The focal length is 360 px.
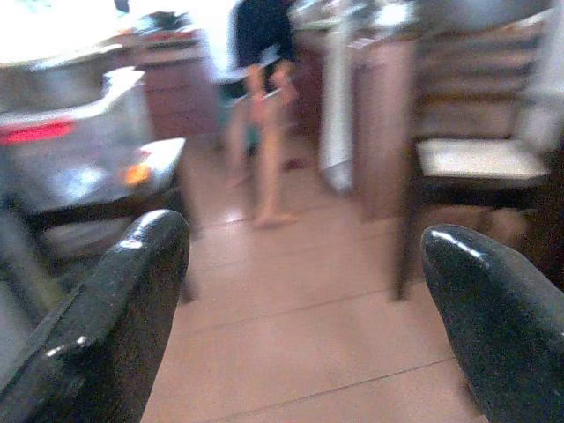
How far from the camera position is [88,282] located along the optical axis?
67mm

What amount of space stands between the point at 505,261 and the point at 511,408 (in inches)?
1.09

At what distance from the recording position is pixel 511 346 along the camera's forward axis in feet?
0.215

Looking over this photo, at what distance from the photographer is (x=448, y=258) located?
89 mm

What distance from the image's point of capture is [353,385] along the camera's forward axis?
2.961 ft

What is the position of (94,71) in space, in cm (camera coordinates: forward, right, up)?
(86.5, -45.5, 33.4)

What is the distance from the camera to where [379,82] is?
46.11 inches

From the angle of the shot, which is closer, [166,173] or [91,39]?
[91,39]

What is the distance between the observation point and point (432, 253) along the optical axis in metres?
0.097

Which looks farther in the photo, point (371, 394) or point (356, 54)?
point (356, 54)

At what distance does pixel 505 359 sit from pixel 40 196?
3.479ft

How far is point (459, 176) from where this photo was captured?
89.5 centimetres

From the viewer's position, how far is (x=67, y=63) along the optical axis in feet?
2.655

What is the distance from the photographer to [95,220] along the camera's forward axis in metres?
0.949

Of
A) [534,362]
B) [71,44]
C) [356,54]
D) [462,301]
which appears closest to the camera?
[534,362]

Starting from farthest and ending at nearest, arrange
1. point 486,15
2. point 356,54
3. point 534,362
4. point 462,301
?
point 356,54 > point 486,15 > point 462,301 > point 534,362

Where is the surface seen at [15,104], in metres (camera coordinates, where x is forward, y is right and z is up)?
(0.858, -0.640, 0.254)

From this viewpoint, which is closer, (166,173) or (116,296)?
(116,296)

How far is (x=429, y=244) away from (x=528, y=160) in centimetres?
103.2

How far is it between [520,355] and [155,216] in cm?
8.4

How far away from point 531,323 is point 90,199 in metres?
1.013

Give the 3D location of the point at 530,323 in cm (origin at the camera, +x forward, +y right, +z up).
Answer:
(6.1, 4.2, -1.9)
